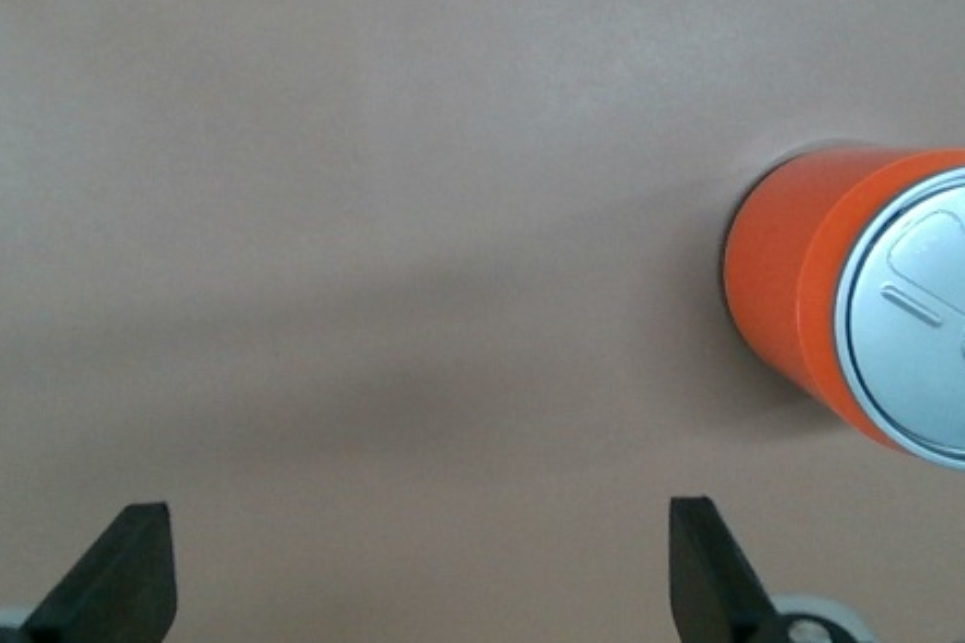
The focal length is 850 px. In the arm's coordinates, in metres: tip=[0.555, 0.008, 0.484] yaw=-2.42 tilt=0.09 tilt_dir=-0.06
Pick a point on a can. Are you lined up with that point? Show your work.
Can: pixel (955, 297)
Spot straight below the gripper: (497, 247)
Error right in the picture ≈ 0.248 m
Error up in the picture ≈ -0.008 m
Picture right, in the arm's axes = (cos(yaw), sin(yaw)) = (cos(-2.42), sin(-2.42)) = (-0.751, -0.661)
Picture up, in the arm's axes = (-sin(yaw), cos(yaw)) = (0.661, -0.751)
Move = error right * picture right + error up * picture up = 0.248 * (-0.751, -0.661) + (-0.008) * (0.661, -0.751) = (-0.192, -0.158) m
Target = tip + move = (0.555, 0.008) + (-0.192, -0.158) = (0.363, -0.150) m
Length of the move = sqrt((-0.192)^2 + (-0.158)^2) = 0.249 m
Lined up (within 0.02 m)? 0.249 >= 0.02, so no
